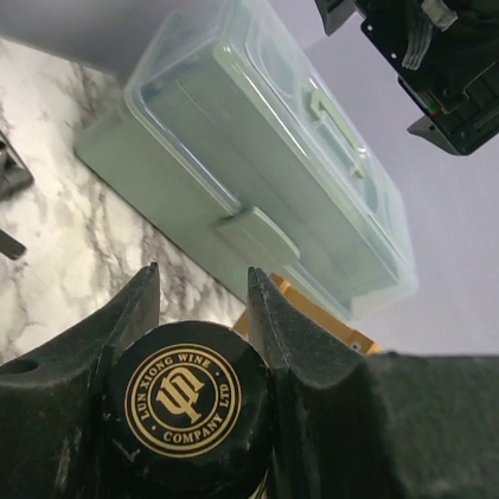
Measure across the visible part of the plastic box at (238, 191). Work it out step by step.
Real size ≈ 26.4 cm
Edges: (172, 239), (345, 115)
Size in the image = √((345 - 172)² + (239 - 115)²) = 213 px
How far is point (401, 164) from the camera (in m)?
0.718
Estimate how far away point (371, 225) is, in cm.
52.3
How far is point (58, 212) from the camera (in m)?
0.456
